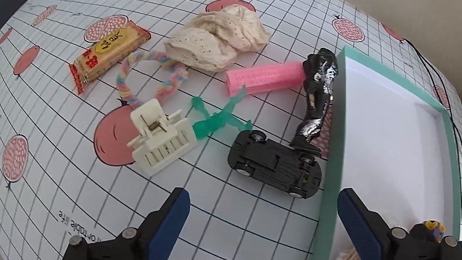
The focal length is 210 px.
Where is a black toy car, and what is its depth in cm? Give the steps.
Position in the image: (292, 171)
Edges: (232, 145), (319, 182)
Apparent span = sqrt((319 - 232)**2 + (182 - 145)**2) = 95 px
Physical span ~ 7.5 cm
Depth = focal length * physical span / apparent span = 210 * 7.5 / 95 = 16.6 cm
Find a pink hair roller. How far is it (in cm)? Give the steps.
Position in the image: (267, 77)
Edges: (263, 65), (267, 91)
Apparent span = sqrt((267 - 263)**2 + (91 - 65)**2) = 26 px
Physical span ~ 2.5 cm
Depth = focal length * physical span / apparent span = 210 * 2.5 / 26 = 20.2 cm
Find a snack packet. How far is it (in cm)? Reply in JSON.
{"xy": [120, 42], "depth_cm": 16.9}
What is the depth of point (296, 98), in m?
0.218
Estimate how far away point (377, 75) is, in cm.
25.4
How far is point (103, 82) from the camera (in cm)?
17.3
